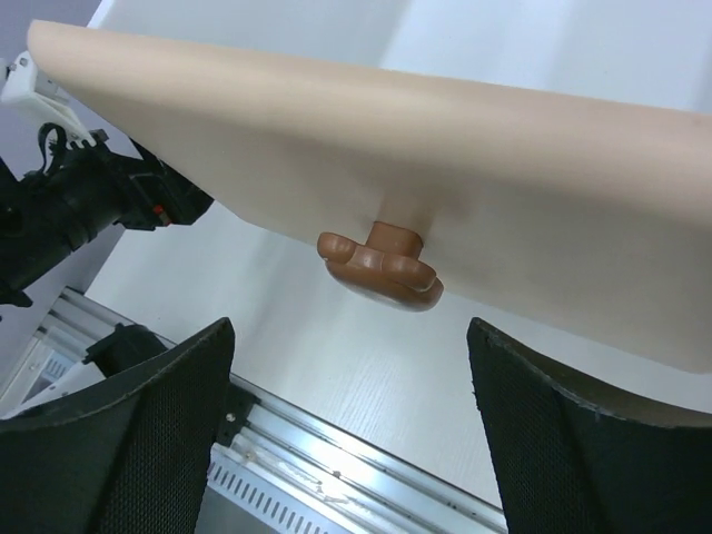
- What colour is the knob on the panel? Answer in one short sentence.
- The knob is brown.
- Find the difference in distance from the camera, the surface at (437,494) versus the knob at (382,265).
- Depth difference is 286 mm.
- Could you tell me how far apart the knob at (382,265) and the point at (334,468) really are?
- About 401 mm.
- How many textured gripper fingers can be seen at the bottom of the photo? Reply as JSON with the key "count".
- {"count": 2}
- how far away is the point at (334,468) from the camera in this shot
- It's roughly 501 mm from the lens.
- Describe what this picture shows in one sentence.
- A robot gripper's fingers are open near a rounded knob on a pale panel, with a metal rail and some black equipment behind.
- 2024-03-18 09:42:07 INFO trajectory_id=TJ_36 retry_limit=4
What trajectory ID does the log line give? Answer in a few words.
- TJ_36
